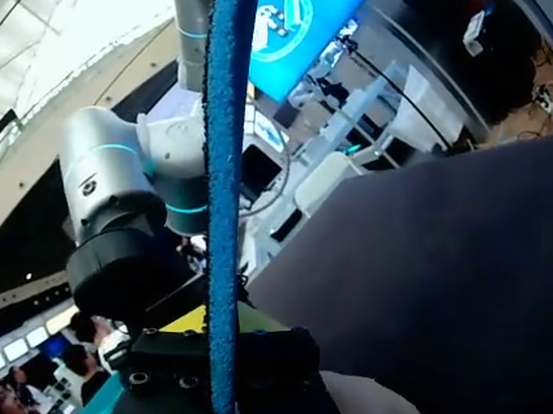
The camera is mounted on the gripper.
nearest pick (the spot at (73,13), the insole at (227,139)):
the insole at (227,139)
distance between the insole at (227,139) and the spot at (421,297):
0.282 metres
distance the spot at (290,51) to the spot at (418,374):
1.554 metres
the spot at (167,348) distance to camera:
0.071 metres
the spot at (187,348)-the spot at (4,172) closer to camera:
the spot at (187,348)
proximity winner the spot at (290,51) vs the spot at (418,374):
the spot at (418,374)
